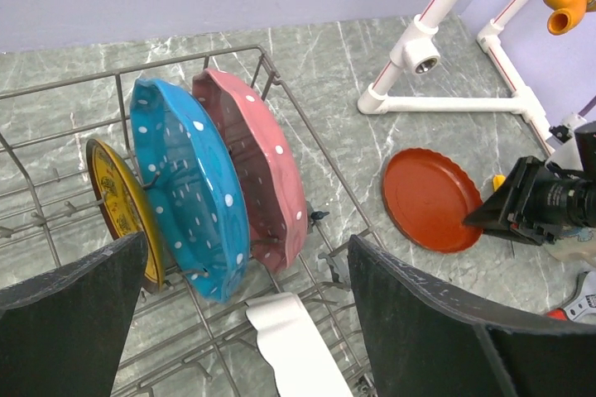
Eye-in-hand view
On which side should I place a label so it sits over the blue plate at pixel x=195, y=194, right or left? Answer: left
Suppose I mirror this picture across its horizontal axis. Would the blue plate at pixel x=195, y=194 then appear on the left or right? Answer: left
